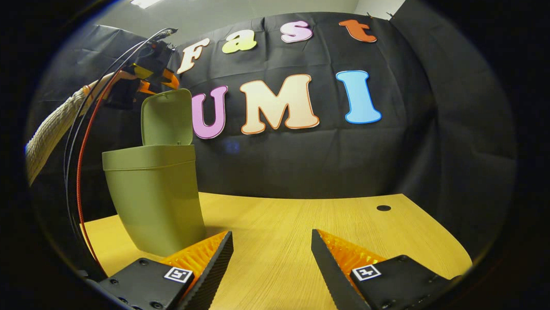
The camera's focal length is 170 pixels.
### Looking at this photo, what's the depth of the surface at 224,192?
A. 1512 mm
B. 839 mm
B.

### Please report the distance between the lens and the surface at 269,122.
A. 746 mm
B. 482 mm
A.

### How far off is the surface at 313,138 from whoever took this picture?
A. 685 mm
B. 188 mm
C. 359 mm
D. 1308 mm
A.

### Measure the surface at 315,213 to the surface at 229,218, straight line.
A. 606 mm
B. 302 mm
B.

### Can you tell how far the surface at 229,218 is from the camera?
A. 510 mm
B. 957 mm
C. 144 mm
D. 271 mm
A.

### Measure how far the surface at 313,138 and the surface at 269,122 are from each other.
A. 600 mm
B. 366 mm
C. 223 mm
C.

